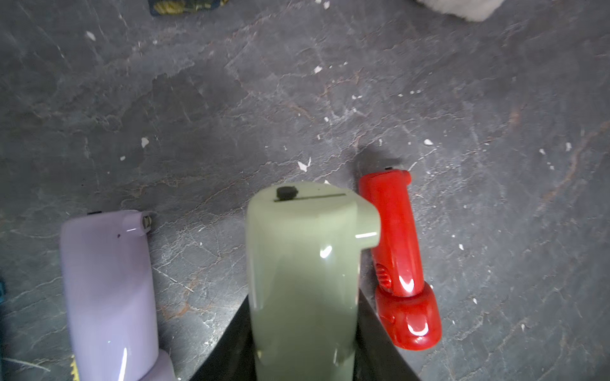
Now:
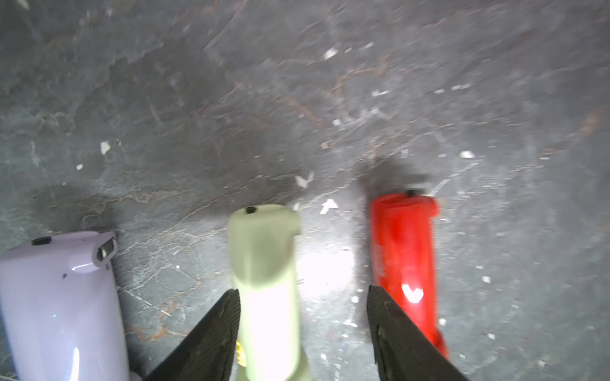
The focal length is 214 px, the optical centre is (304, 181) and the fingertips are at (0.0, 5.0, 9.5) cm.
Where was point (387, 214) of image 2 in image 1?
[373, 182]
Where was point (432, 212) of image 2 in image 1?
[407, 180]
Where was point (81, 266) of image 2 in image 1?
[131, 230]
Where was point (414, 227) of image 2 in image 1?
[394, 193]
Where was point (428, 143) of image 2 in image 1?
[397, 133]
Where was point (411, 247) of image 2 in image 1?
[394, 210]
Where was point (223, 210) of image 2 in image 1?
[240, 192]
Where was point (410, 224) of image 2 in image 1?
[390, 191]
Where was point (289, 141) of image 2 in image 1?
[291, 134]
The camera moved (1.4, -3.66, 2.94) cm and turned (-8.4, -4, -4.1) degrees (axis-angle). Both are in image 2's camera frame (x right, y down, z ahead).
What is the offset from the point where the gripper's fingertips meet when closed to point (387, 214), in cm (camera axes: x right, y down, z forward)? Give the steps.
Match in image 1: (373, 182)
Lens distortion: small
With the camera's turn undone = (373, 182) rotated by (8.4, 4, 4.1) degrees = (391, 156)
Parallax in y = 156 − 214 = -58 px
Pixels from centre = 156 − 181 = -25 px
Depth = (focal length × move down − pixels from centre × move ahead) ÷ parallax = (214 × (-3.66) − (-25) × 2.94) ÷ (-58) = (-783.24 − (-73.5)) ÷ (-58) = -709.74 ÷ (-58) = 12.2 cm
Right of the camera ≈ 4.8 cm
Down from the camera ≈ 1.7 cm
From the fingertips = (right, down, depth) − fingertips = (4.8, 1.7, 12.2) − (0.0, 5.0, 9.5) = (4.8, -3.3, 2.7) cm
Between the fingers? no
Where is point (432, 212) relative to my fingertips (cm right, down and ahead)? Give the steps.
Match in image 1: (407, 180)
Lens distortion: small
With the camera's turn undone = (407, 180) rotated by (8.4, 4, 4.1) degrees = (428, 156)
Parallax in y = 156 − 212 = -56 px
Pixels from centre = 156 − 181 = -25 px
Depth = (focal length × move down − pixels from centre × move ahead) ÷ parallax = (214 × (-3.66) − (-25) × 2.94) ÷ (-56) = (-783.24 − (-73.5)) ÷ (-56) = -709.74 ÷ (-56) = 12.7 cm
Right of the camera = (x − centre x) × depth ÷ focal length = (432 − 304) × 12.7 ÷ 214 = 7.6 cm
Down from the camera = (y − centre y) × depth ÷ focal length = (212 − 181) × 12.7 ÷ 214 = 1.8 cm
From the fingertips = (right, down, depth) − fingertips = (7.6, 1.8, 12.7) − (0.0, 5.0, 9.5) = (7.6, -3.2, 3.2) cm
Between the fingers? no
